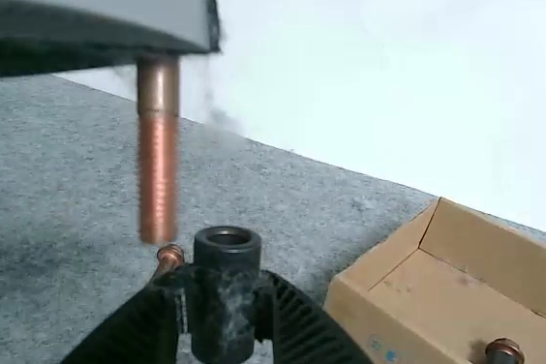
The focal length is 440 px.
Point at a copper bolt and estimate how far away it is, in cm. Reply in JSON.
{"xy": [157, 74], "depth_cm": 9.2}
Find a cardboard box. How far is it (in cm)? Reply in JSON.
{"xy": [454, 283], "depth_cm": 33.5}
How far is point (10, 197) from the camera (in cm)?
37.1
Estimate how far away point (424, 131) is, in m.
0.438
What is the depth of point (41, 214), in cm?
35.5
